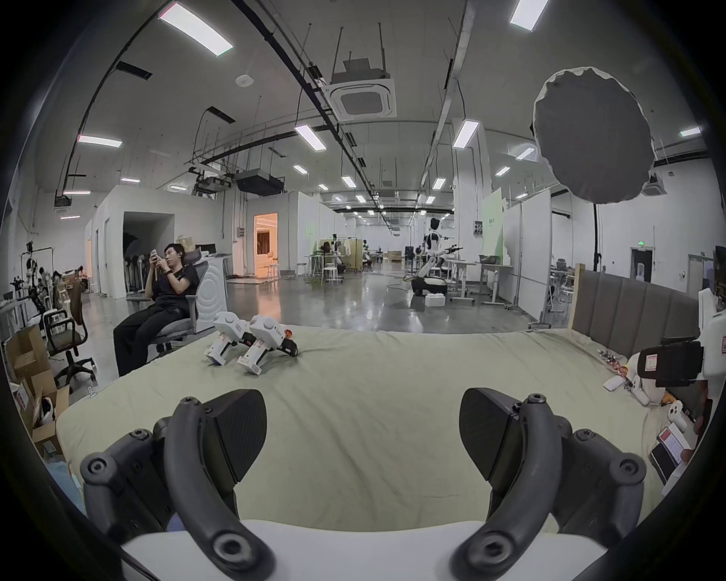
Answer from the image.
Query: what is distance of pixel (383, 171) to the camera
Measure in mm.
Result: 7180 millimetres
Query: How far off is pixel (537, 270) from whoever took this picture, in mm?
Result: 2316 millimetres
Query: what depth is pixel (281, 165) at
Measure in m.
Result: 6.361 metres
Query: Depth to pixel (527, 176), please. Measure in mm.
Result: 5266 millimetres
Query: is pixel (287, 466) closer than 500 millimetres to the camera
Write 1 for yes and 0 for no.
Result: 1
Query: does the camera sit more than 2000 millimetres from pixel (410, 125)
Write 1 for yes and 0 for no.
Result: 1
